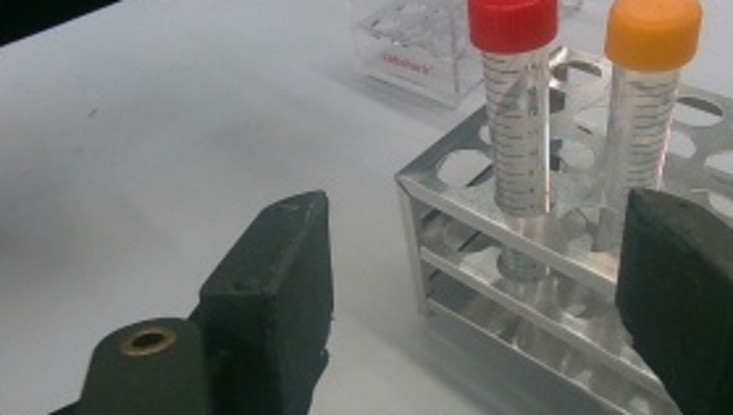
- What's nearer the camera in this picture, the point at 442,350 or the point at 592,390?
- the point at 592,390
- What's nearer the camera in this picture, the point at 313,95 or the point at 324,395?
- the point at 324,395
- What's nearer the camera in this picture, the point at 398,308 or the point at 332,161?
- the point at 398,308
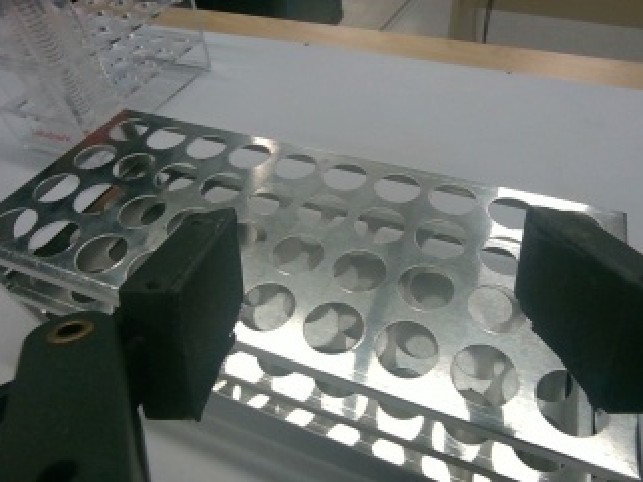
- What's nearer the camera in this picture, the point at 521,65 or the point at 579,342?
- the point at 579,342
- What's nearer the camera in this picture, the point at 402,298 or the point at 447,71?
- the point at 402,298
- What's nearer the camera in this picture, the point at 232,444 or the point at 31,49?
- the point at 232,444
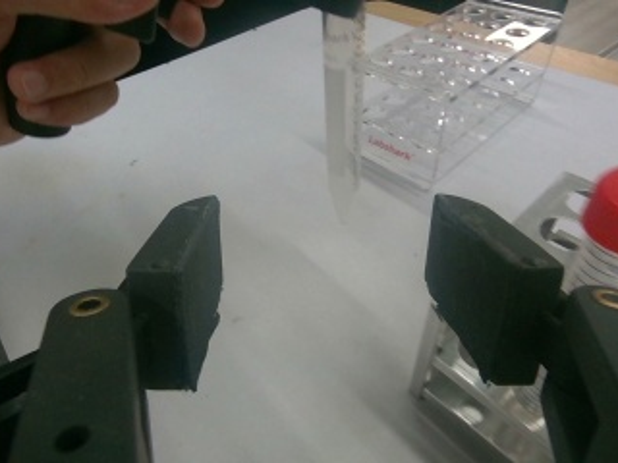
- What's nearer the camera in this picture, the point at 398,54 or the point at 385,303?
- the point at 385,303
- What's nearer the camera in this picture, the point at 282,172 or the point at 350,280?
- the point at 350,280
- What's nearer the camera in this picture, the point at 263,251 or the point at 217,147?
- the point at 263,251
